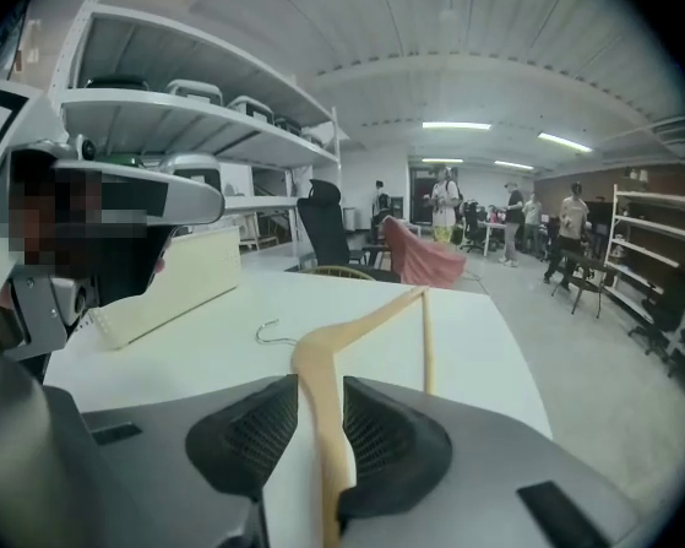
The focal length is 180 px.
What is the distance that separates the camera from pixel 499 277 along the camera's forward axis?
2483mm

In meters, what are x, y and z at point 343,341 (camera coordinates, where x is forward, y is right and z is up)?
(0.217, 0.002, -0.082)

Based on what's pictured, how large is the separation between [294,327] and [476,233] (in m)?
4.944

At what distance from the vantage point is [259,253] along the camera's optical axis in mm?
1543

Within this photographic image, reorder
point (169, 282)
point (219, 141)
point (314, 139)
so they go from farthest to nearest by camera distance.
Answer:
point (314, 139), point (219, 141), point (169, 282)

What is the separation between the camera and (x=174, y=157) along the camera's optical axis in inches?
21.47

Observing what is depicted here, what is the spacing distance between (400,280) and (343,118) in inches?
139.89

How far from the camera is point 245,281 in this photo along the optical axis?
1.438ft

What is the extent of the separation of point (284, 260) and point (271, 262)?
95 mm

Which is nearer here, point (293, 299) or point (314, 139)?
point (293, 299)

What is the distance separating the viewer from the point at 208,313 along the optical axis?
0.952ft

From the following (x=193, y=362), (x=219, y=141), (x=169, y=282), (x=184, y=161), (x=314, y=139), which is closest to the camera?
(x=193, y=362)

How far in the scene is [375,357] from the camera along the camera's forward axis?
0.196 metres

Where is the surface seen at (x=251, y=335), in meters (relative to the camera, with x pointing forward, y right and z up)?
(0.234, -0.128, -0.086)

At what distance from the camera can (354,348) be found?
0.209m

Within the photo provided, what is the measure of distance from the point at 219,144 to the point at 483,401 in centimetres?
148.6

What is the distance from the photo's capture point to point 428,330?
23.5cm

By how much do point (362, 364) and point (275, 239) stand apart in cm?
202.4

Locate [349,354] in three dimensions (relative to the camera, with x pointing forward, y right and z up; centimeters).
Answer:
(19.9, 0.9, -9.2)

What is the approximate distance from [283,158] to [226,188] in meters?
2.139

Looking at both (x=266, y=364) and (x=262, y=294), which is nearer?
(x=266, y=364)

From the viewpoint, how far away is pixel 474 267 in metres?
2.948

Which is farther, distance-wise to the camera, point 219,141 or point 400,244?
point 400,244
